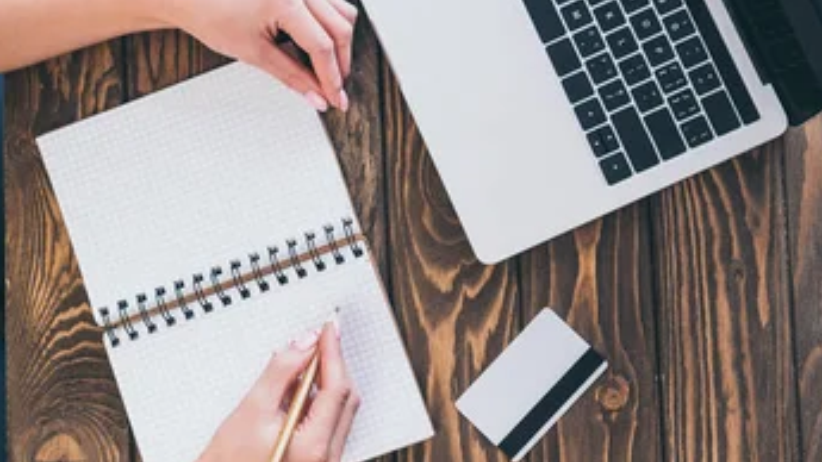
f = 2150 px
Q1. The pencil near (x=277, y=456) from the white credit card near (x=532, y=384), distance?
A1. approx 18 centimetres

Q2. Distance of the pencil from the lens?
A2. The pencil sits about 133 centimetres away.

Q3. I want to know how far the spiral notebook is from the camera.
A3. Its depth is about 139 centimetres.

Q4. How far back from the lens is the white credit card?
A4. That's 139 centimetres.

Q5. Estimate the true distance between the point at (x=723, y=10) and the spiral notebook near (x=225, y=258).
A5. Looks like 36 centimetres.

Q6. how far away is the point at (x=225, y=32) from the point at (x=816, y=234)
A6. Approximately 40 centimetres.

